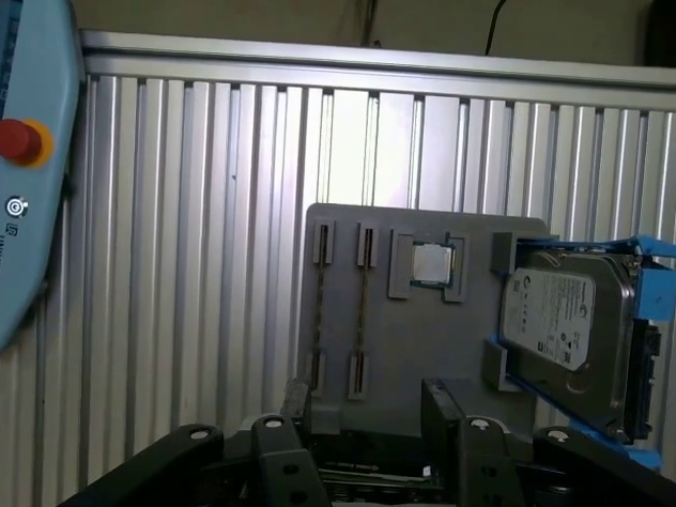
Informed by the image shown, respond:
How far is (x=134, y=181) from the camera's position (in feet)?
1.183

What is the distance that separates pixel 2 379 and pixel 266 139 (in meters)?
0.312

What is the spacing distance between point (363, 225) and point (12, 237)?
27.5 centimetres

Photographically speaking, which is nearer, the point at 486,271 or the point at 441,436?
the point at 441,436

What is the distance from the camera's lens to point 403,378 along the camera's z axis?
0.362 meters

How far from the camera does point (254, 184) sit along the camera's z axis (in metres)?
0.362

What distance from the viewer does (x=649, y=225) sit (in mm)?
369

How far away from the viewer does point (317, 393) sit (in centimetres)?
34.7

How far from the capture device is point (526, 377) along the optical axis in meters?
0.309

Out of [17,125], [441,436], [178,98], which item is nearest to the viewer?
[441,436]

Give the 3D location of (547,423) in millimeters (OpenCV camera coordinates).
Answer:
(186, 151, 373)

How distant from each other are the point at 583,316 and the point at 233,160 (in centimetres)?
28.6

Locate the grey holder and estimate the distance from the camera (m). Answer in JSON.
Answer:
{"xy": [421, 352], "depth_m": 0.362}

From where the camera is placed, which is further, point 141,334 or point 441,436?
point 141,334

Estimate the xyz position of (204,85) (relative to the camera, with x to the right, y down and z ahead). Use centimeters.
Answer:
(-11.4, -14.3, 35.9)

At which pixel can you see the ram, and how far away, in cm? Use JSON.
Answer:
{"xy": [363, 308], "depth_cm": 35.8}

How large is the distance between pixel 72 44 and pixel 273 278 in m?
0.240

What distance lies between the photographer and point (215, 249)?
1.189ft

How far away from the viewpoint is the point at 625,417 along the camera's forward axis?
218 mm
